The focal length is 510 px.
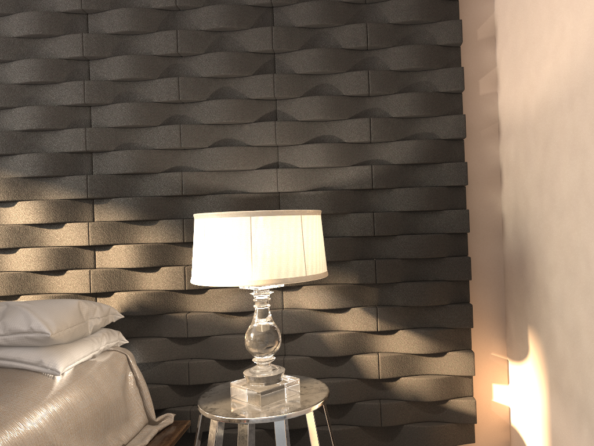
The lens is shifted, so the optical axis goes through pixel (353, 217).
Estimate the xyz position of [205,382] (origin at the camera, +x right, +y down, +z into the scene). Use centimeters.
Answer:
(-62, 69, 215)

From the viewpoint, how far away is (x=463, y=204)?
85.8 inches

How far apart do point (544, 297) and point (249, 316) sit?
1184 mm

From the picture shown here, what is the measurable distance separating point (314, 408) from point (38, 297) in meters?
1.32

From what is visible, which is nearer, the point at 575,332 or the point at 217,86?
the point at 575,332

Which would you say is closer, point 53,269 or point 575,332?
point 575,332

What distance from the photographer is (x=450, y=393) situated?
2149 mm

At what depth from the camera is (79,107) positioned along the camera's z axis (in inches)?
86.0

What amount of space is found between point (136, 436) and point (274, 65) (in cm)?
157

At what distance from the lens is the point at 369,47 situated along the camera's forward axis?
2167mm

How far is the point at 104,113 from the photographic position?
2.18 metres

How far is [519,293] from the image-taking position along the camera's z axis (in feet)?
6.58

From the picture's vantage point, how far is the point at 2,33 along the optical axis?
7.18ft

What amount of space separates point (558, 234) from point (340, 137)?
987mm

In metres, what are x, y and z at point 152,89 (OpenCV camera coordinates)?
(-0.85, -0.55, 2.17)

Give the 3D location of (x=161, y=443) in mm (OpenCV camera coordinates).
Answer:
(-711, 837, 1892)

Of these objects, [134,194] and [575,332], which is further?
[134,194]

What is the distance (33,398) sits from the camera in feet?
4.95

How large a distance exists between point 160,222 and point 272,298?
0.58 metres

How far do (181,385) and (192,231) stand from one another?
65 cm

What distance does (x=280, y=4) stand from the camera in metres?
2.17
